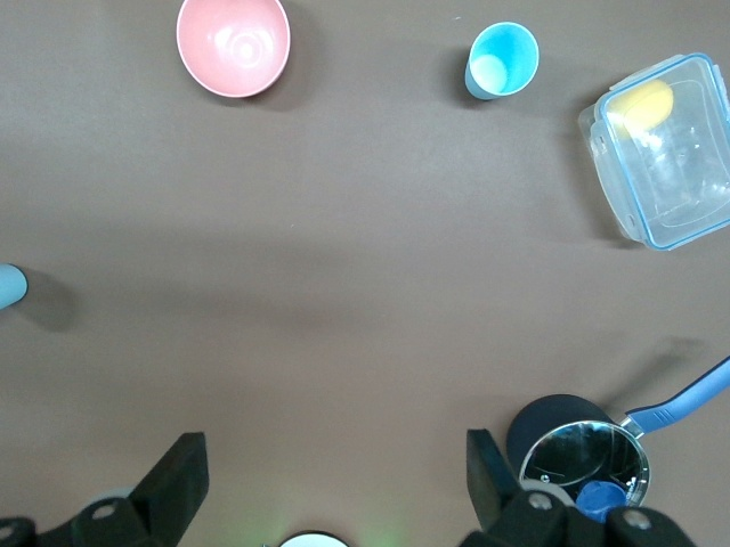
estimated 3D distance, the surface at (714,238) to the surface at (61,41): 90.1 cm
depth at the surface at (46,60): 56.9 cm
point-to-point distance the surface at (162,54)–the surface at (2,277): 36.6 cm
